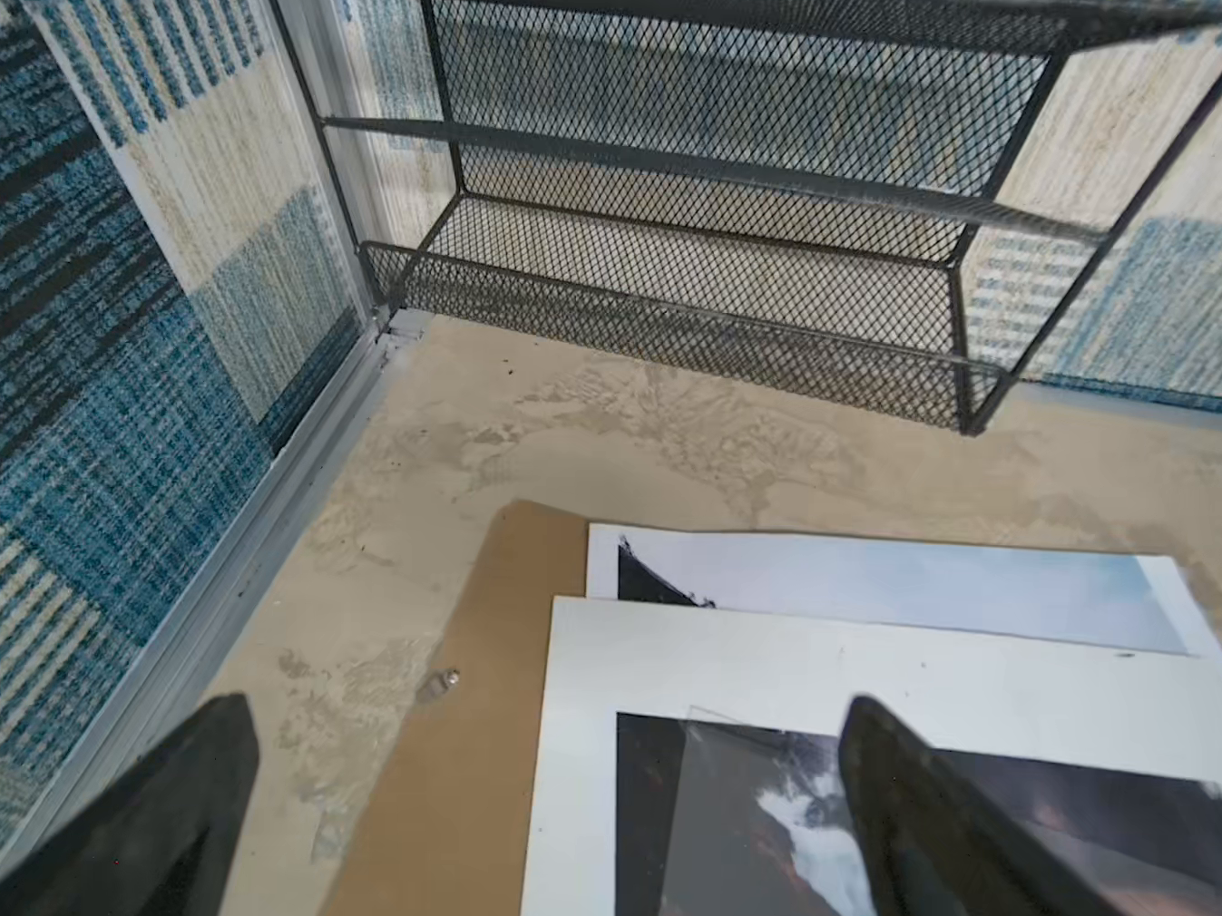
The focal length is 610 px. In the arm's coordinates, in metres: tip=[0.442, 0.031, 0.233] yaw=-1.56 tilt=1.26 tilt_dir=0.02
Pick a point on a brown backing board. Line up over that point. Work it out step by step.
Brown backing board: at (440, 840)
Going straight down, the gripper lands at: (560, 909)
Gap right in the picture ≈ -0.050 m
Gap up in the picture ≈ 0.022 m
Picture right, in the arm's axes = (cos(yaw), sin(yaw)) = (cos(-1.56), sin(-1.56)) = (0.011, -1.000)
Picture up, in the arm's axes = (-sin(yaw), cos(yaw)) = (1.000, 0.011)
Move = gap right * picture right + gap up * picture up = -0.050 * (0.011, -1.000) + 0.022 * (1.000, 0.011) = (0.021, 0.050) m
Target = tip + move = (0.442, 0.031) + (0.021, 0.050) = (0.463, 0.081) m
Distance to move = sqrt(0.021^2 + 0.050^2) = 0.054 m
Lined up before the move (within 0.02 m)? 0.054 >= 0.02, so no
